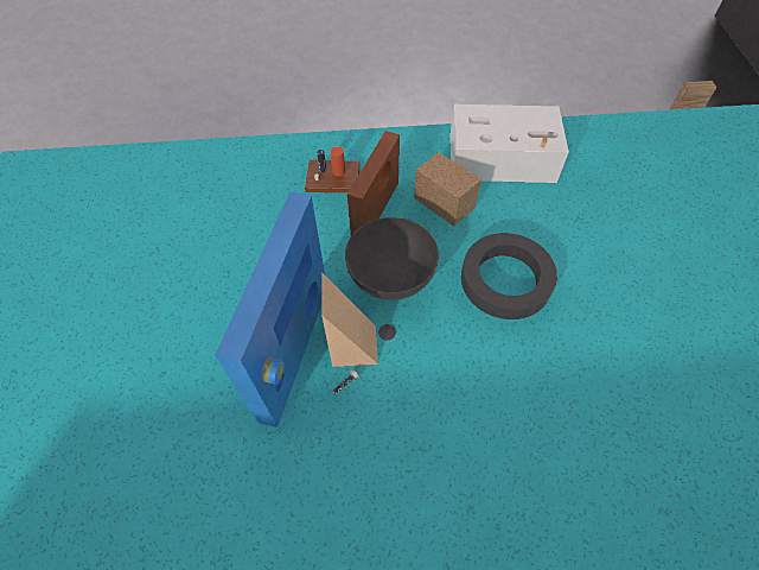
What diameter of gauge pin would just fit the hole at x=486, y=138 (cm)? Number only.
1.8
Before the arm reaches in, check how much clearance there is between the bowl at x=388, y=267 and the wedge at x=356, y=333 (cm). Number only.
2.5
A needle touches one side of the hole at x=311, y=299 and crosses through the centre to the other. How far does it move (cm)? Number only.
4.3
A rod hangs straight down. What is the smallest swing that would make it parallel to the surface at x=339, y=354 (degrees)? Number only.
0
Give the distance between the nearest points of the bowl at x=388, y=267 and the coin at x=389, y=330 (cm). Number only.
3.0
